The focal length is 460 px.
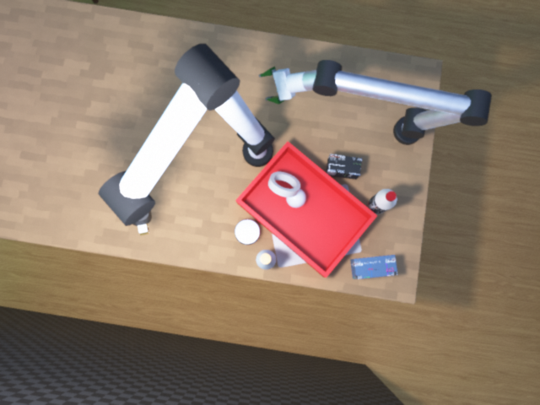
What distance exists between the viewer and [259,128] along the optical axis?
1257mm

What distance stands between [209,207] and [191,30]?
643 millimetres

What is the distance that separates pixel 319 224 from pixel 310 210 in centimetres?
5.4

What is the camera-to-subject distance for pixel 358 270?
1448mm

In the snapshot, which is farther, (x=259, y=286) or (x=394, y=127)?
(x=259, y=286)

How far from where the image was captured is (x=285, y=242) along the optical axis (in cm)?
146.3

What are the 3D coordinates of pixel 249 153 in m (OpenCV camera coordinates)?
(-0.069, -0.163, 1.546)

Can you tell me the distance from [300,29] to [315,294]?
1.34 metres

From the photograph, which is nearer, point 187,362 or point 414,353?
point 187,362

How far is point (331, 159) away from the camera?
1.50 m

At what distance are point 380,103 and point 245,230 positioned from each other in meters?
0.65

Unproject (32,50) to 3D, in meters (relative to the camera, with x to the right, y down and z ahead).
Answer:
(-0.835, -0.536, 1.643)

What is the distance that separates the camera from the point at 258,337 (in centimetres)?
214.4

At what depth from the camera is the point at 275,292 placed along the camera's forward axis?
2173 millimetres

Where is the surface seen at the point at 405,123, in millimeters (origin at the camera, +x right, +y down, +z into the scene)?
(441, -256, 1480)

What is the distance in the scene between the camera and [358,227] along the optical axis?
5.051 ft

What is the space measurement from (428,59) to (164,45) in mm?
943

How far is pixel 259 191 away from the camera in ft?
5.12

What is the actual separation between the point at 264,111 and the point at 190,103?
2.633 ft

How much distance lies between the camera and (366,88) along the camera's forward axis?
130.2 cm
